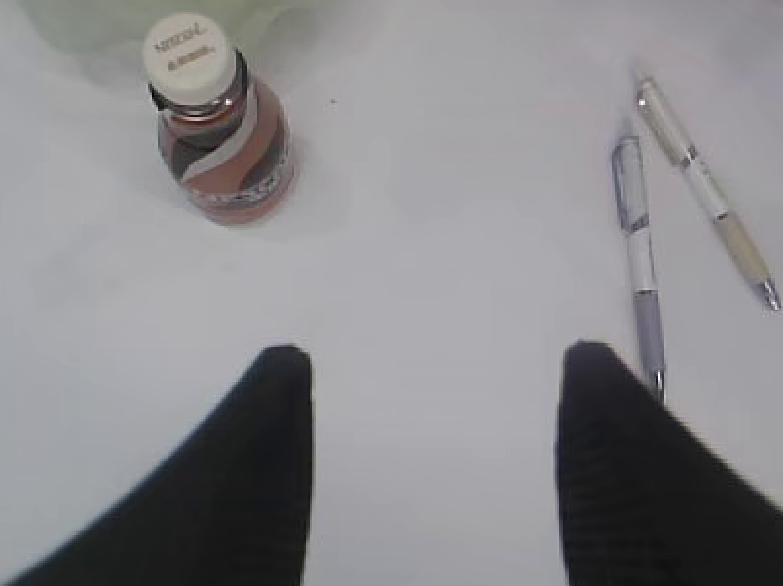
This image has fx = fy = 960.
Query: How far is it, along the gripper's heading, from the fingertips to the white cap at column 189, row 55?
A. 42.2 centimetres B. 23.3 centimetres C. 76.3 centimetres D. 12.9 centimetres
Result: B
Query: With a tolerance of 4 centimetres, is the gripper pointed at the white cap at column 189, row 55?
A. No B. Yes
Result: A
